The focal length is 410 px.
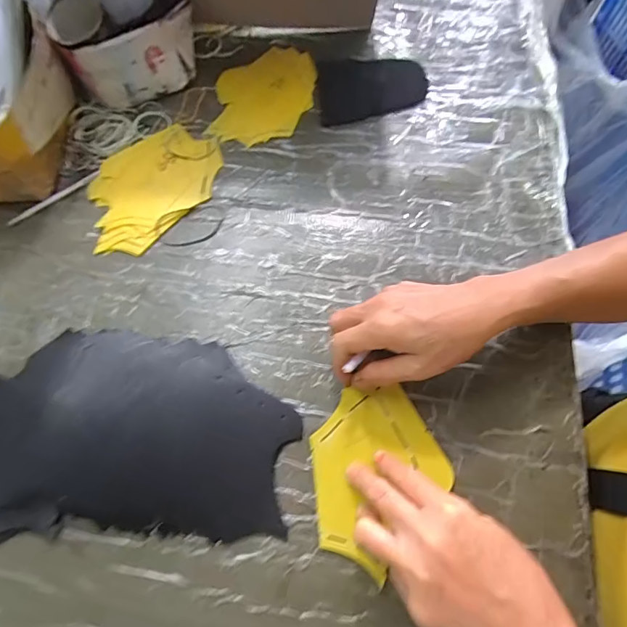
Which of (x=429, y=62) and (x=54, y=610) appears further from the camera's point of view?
(x=429, y=62)

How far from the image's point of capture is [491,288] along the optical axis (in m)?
0.305

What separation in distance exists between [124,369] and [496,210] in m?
0.376

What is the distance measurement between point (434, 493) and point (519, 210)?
28.5 centimetres

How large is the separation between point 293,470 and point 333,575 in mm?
77

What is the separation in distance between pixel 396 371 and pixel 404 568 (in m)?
0.126

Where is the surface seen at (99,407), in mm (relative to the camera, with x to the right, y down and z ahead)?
(-173, 76, 335)

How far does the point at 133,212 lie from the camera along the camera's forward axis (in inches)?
16.78

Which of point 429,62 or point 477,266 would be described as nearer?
point 477,266

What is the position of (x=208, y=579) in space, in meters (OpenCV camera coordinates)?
(-0.077, 0.196, 0.306)

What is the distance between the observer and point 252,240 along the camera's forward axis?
16.35 inches

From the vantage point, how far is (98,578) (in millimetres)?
310

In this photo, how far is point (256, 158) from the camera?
451mm

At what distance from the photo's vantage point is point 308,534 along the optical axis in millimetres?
312

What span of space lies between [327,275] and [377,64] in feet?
0.926

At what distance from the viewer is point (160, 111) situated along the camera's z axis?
0.481 meters

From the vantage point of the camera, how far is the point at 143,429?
32.7 cm

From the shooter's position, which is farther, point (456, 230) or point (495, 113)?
point (495, 113)

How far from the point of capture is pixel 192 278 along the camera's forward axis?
15.93 inches

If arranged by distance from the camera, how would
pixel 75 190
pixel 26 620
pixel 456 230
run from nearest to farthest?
pixel 26 620 → pixel 456 230 → pixel 75 190

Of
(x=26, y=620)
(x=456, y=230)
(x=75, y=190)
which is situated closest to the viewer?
(x=26, y=620)

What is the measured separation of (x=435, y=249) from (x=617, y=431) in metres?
0.230

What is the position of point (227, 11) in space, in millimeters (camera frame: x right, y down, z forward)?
(-104, -367, 503)
